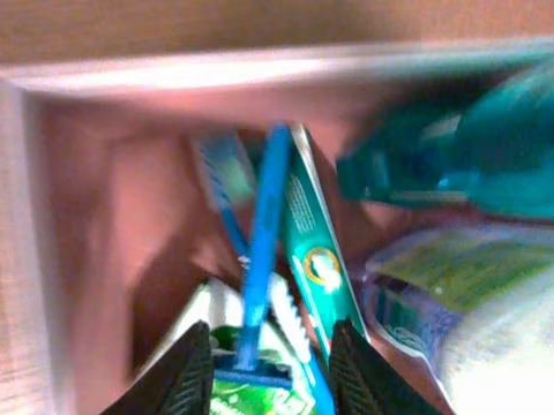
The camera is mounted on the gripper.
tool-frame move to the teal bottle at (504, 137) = 55 mm to the right / 49 mm up / 15 mm forward
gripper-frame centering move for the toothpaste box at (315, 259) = 19 mm to the right / 22 mm down
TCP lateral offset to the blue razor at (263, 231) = 4 mm to the left
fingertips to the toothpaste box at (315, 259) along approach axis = 69 mm
